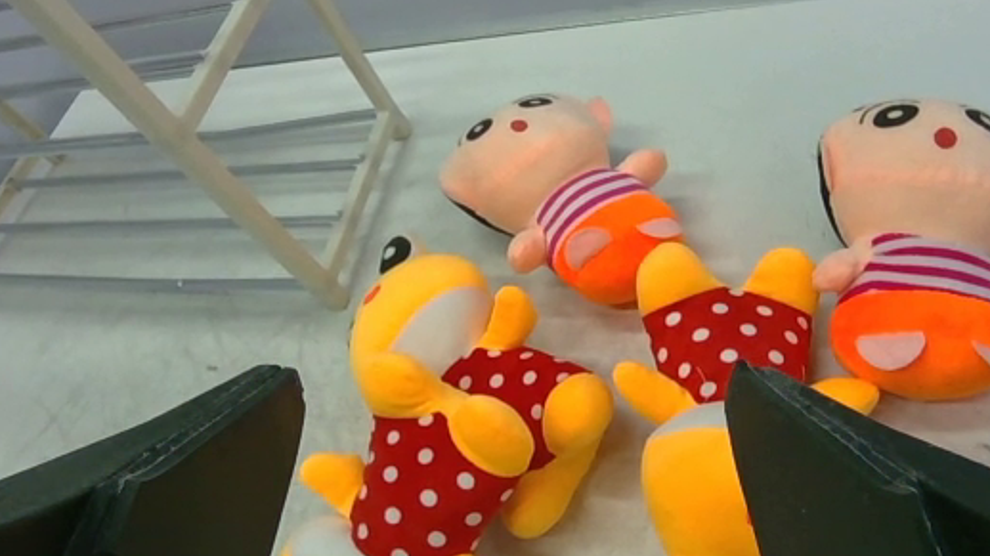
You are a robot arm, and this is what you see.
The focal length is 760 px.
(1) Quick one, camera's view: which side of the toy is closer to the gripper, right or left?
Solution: left
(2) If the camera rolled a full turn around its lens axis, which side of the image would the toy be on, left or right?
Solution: right
